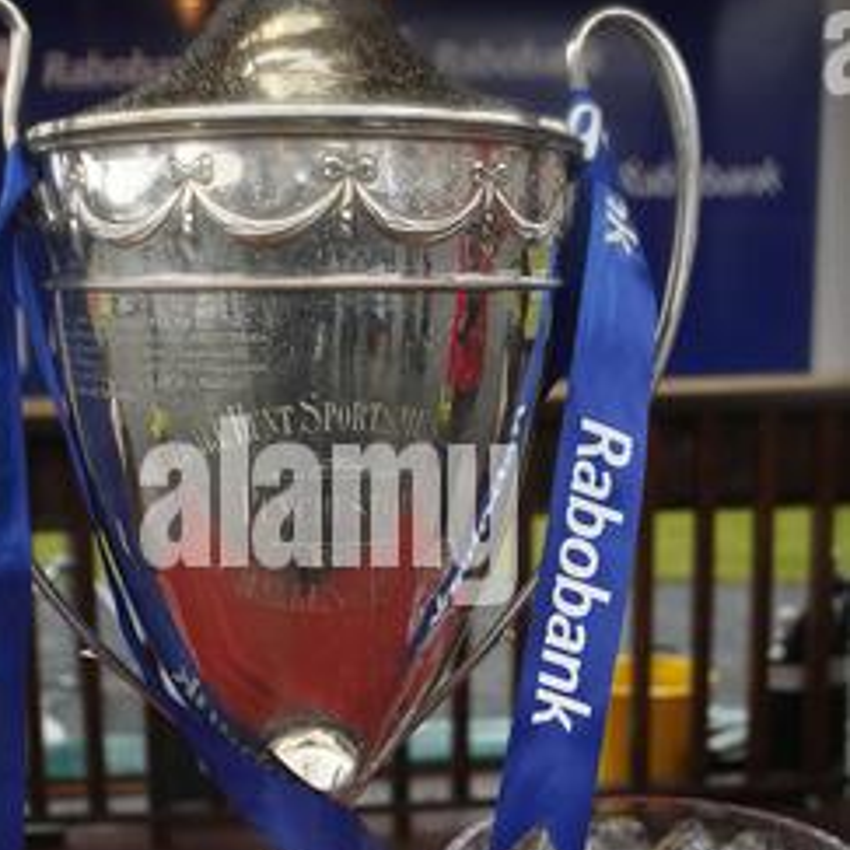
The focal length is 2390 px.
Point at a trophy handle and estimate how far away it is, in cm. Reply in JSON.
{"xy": [673, 278], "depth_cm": 104.5}
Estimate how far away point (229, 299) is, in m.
0.943
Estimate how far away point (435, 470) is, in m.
0.994
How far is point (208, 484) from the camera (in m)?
0.980
